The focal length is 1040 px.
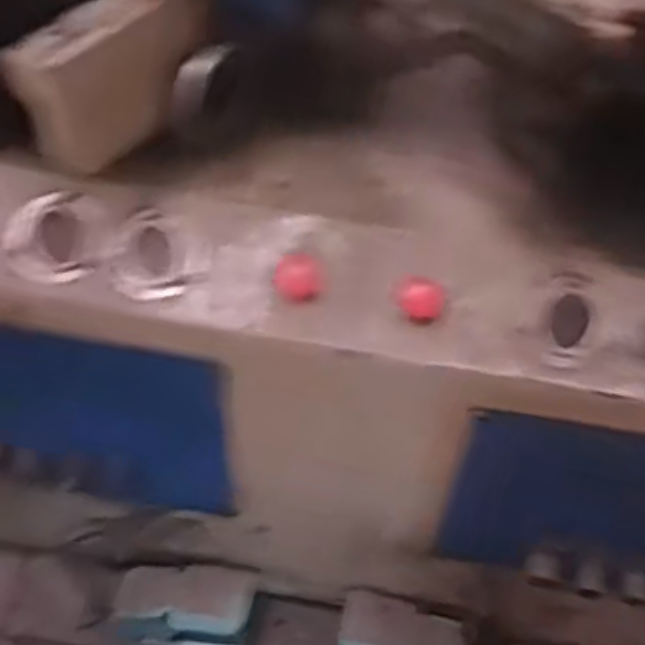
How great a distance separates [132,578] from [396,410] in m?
0.556

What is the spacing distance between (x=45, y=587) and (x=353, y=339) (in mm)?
737

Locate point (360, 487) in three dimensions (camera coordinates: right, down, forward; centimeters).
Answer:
(4.5, 19.4, 120.5)

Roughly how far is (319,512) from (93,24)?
62.2 centimetres

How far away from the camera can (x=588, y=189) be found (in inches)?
43.08

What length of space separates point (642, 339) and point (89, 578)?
0.878 meters

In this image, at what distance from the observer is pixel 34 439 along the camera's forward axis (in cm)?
126.3

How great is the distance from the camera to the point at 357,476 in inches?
47.16

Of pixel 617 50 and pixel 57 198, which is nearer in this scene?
pixel 617 50

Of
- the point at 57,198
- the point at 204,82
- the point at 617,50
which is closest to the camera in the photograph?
the point at 617,50

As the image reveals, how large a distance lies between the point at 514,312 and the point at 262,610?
689mm

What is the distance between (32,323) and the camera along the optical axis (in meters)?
1.070

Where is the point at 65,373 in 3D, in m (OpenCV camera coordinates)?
(-0.293, 0.059, 1.179)

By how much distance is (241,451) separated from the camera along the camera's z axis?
48.73 inches

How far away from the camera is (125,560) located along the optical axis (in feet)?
4.797

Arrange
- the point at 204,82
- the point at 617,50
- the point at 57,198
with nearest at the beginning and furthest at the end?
the point at 617,50 → the point at 204,82 → the point at 57,198

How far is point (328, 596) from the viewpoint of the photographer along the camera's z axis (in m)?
1.442

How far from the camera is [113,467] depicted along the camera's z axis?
4.283 ft

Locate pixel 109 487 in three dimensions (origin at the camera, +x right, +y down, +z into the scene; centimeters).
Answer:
(-27.6, 21.4, 132.8)

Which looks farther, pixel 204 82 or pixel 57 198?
pixel 57 198

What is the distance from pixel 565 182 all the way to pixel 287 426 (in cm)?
40.2

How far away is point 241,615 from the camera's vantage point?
1447 mm

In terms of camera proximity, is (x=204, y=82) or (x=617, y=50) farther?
(x=204, y=82)
